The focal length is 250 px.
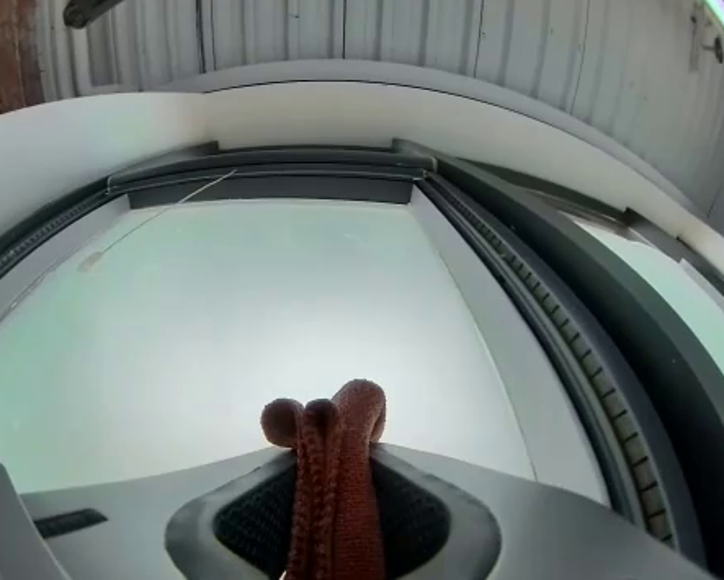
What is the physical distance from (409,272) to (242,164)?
17.26 inches

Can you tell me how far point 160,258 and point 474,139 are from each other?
54.81 inches

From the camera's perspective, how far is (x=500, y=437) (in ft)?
0.532

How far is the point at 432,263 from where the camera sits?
37.0cm

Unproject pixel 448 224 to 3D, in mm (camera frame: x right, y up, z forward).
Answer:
(130, 99, 363)

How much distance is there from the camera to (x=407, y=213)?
544mm

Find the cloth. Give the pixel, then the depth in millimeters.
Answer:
[329, 510], 61 millimeters

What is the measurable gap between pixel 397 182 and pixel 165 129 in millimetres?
934

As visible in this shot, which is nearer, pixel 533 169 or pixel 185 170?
pixel 185 170

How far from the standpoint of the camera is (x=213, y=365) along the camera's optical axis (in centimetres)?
18.8

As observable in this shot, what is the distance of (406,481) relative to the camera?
6.5 centimetres

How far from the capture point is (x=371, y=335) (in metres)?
0.239

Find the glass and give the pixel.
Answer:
[231, 334]

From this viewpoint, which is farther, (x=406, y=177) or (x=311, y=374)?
(x=406, y=177)

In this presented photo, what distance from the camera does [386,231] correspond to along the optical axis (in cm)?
45.0

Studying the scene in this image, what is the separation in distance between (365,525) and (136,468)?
0.173 meters

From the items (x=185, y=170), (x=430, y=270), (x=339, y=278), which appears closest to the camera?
(x=339, y=278)

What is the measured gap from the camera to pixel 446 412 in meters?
0.178

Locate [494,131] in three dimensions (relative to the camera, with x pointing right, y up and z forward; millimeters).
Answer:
(676, 815, 1096)
